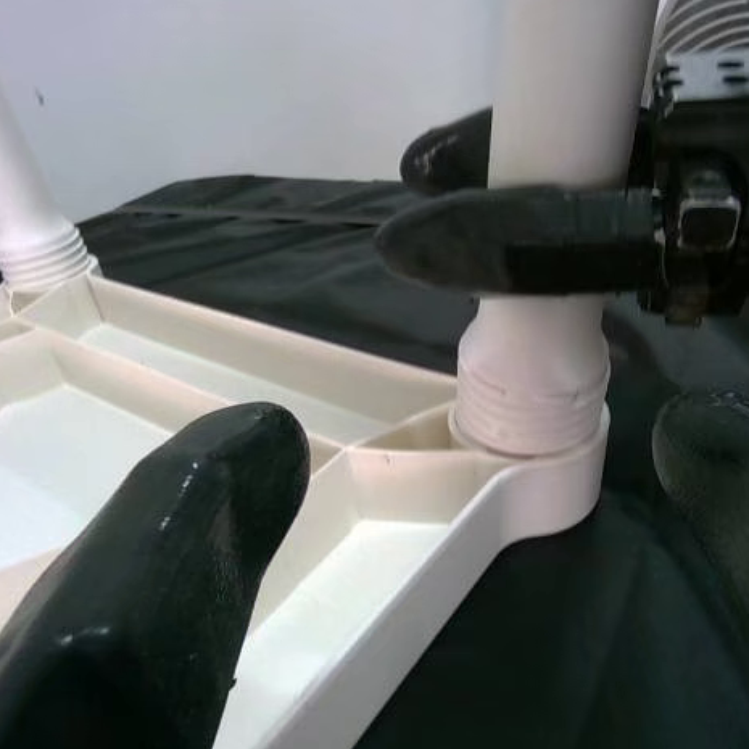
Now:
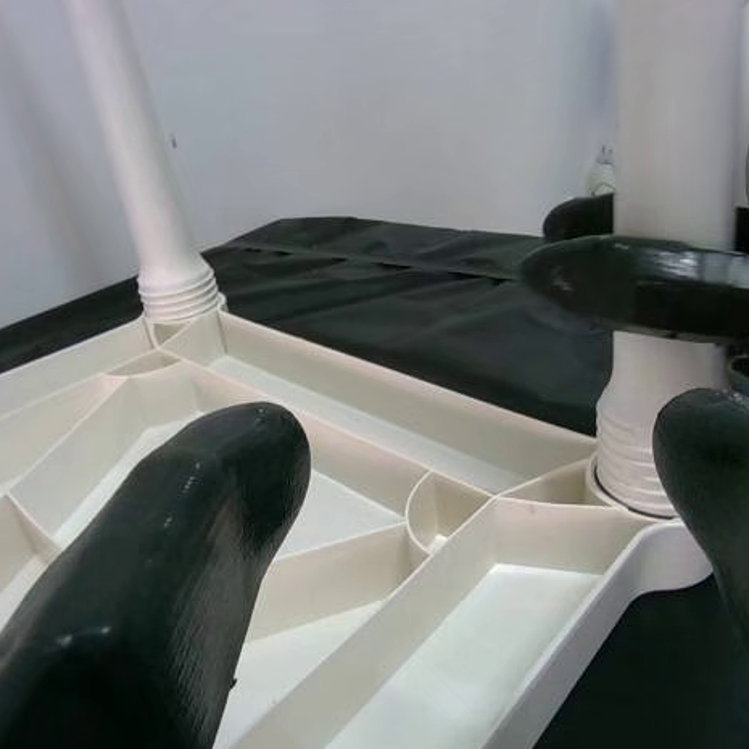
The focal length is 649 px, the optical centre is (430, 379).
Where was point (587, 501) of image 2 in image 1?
[448, 447]
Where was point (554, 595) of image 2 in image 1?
[415, 550]
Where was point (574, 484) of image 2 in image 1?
[439, 432]
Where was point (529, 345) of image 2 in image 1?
[420, 294]
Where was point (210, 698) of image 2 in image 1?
on the gripper
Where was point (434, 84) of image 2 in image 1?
[334, 30]
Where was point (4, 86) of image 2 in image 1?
out of view
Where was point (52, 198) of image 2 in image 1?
out of view
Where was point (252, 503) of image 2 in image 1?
on the gripper
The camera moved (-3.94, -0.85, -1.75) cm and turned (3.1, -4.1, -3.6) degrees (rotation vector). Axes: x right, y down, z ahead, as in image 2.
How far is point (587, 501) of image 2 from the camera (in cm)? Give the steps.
Same point in image 1: (448, 447)
Lens distortion: small
Without the rotation = (448, 447) rotated by (-3.1, 4.1, 3.6) degrees = (489, 486)
Disparity in x = 489 - 587 = -98 px
Pixels from centre = 489 - 430 = 59 px
Depth = (focal length * move right - pixels from centre * move ahead) / disparity = (649 * (-3.94) - 59 * (-1.75)) / (-98) = (-2557.06 - (-103.25)) / (-98) = -2453.81 / (-98) = 25.0 cm
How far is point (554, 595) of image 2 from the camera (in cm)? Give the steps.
Same point in image 1: (415, 550)
Lens distortion: small
Without the rotation = (415, 550) rotated by (-3.1, 4.1, 3.6) degrees = (450, 588)
Disparity in x = 450 - 554 = -104 px
Pixels from centre = 450 - 430 = 20 px
Depth = (focal length * move right - pixels from centre * move ahead) / disparity = (649 * (-3.94) - 20 * (-1.75)) / (-104) = (-2557.06 - (-35)) / (-104) = -2522.06 / (-104) = 24.3 cm
